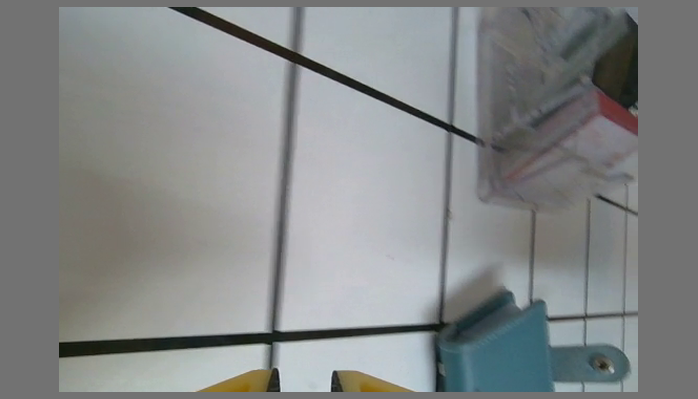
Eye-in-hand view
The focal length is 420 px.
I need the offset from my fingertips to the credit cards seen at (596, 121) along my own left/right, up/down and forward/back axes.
right 139 millimetres / up 35 millimetres / forward 132 millimetres
